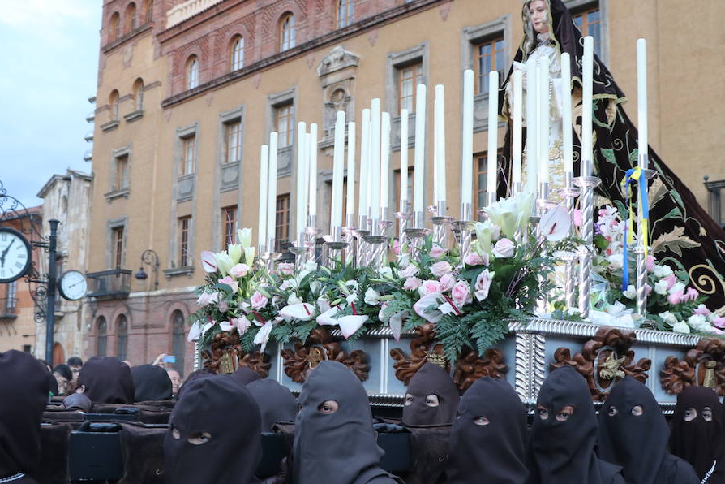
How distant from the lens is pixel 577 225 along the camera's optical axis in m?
4.56

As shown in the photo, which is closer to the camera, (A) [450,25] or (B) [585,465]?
(B) [585,465]

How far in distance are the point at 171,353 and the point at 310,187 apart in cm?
2125

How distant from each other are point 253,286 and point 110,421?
2040mm

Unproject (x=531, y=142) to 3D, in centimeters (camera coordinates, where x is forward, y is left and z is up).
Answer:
(453, -88, 52)

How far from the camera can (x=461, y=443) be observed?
2.98 metres

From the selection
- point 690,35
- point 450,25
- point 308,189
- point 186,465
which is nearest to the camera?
point 186,465

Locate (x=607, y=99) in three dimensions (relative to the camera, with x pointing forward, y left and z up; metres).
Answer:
(6.10, -1.71, 1.00)

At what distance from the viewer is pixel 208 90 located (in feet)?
88.2

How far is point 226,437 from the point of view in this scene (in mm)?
2367

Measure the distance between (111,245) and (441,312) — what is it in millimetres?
27618

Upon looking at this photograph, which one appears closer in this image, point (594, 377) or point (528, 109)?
point (594, 377)

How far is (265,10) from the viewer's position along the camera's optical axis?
25.4 metres

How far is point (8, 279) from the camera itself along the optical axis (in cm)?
1308

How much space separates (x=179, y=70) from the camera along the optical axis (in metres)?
28.3

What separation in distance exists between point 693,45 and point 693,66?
38 centimetres

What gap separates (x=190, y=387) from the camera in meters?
2.45

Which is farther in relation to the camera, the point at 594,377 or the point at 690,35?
the point at 690,35

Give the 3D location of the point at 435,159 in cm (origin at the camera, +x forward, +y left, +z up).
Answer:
(483, -41, 46)

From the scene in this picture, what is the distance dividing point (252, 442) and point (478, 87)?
1825 centimetres

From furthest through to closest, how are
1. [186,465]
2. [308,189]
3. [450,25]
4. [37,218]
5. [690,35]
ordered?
[37,218], [450,25], [690,35], [308,189], [186,465]

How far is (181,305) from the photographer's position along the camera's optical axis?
86.2 feet

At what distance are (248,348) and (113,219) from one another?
2619 centimetres
